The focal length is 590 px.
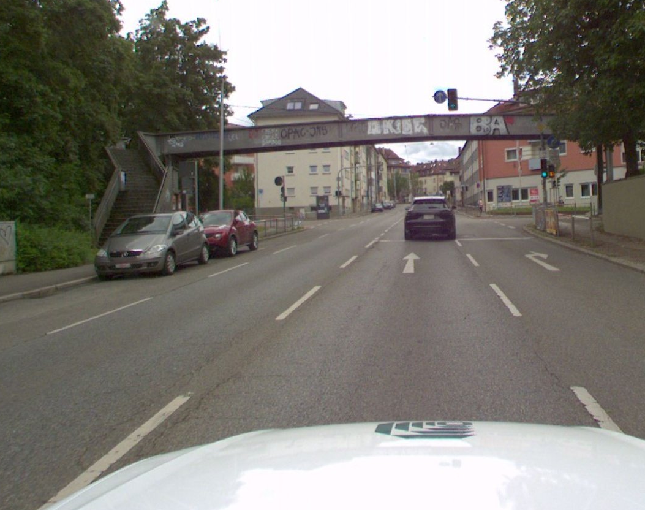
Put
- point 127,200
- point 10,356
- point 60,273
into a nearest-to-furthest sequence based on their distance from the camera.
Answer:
point 10,356 → point 60,273 → point 127,200

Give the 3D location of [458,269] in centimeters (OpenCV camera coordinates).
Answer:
(305, 31, 1280)

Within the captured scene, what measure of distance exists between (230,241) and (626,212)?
42.3 ft

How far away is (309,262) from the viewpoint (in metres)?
16.1

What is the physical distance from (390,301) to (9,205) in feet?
40.8

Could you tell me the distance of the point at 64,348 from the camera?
7.71m

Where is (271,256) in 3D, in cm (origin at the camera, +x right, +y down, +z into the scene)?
(-145, -1, 1913)

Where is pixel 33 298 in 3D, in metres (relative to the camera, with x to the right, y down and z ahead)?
(-5.80, 0.80, 13.56)

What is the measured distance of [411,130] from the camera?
31.8m

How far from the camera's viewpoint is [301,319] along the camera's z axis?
802cm

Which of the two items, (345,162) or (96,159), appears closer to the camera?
(96,159)

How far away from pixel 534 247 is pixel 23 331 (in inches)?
550

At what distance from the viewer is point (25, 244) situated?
17183 mm

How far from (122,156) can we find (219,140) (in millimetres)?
4945

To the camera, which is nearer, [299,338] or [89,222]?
[299,338]

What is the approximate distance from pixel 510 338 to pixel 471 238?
1706 centimetres

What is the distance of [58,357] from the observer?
7.19 meters

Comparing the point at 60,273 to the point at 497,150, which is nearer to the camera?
the point at 60,273

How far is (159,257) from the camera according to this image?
15.2m

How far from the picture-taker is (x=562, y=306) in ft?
26.7

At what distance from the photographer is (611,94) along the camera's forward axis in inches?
582

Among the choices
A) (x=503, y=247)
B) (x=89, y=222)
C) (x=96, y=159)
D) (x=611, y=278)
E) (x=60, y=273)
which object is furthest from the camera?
(x=96, y=159)

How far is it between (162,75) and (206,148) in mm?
6921
